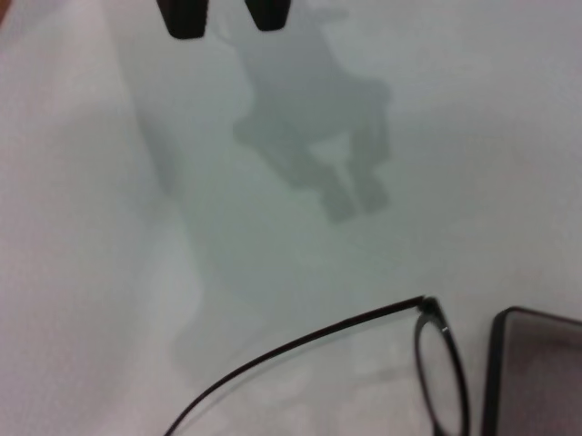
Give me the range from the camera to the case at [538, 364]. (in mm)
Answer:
Somewhere near 292 mm.
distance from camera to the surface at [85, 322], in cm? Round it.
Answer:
Roughly 28 cm.
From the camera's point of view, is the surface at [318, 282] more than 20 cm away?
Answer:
Yep.
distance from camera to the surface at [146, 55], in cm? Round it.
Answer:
The surface at [146, 55] sits about 34 cm away.
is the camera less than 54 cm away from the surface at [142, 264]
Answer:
Yep.
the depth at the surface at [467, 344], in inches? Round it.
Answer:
It's 12 in away.
